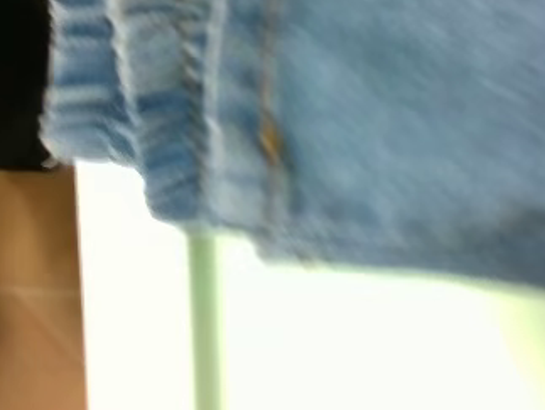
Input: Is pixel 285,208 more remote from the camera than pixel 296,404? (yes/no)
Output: no
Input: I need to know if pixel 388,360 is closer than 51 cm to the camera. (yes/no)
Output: yes
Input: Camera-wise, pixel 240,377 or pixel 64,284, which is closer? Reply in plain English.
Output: In the comparison between pixel 240,377 and pixel 64,284, the closer to the camera is pixel 240,377.
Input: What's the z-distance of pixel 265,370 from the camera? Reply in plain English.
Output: In camera coordinates, pixel 265,370 has a depth of 31.9 cm.
